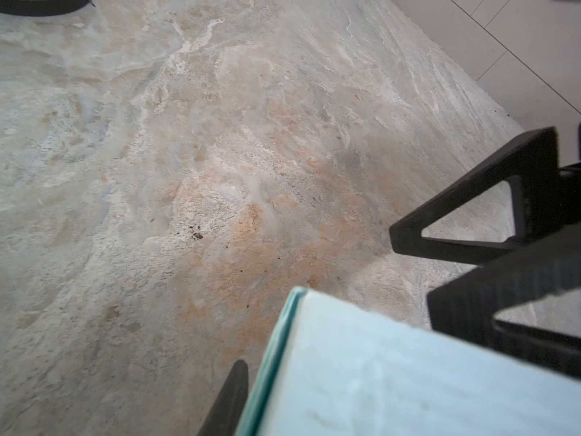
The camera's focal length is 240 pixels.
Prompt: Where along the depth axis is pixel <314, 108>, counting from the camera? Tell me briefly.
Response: The camera is 0.275 metres from pixel <314, 108>.

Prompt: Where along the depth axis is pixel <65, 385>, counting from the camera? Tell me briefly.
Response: The camera is 0.098 metres from pixel <65, 385>.

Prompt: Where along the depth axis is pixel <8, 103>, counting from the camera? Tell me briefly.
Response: The camera is 0.150 metres from pixel <8, 103>.

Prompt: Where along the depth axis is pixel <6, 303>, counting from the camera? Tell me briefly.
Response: The camera is 0.103 metres from pixel <6, 303>.

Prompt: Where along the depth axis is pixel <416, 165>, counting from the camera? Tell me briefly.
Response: The camera is 0.296 metres from pixel <416, 165>.

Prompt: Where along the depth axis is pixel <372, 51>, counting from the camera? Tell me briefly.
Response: The camera is 0.406 metres from pixel <372, 51>.

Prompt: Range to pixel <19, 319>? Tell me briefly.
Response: Depth: 0.102 metres.

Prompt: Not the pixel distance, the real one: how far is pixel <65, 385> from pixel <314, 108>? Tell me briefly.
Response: It comes to 0.283 metres.

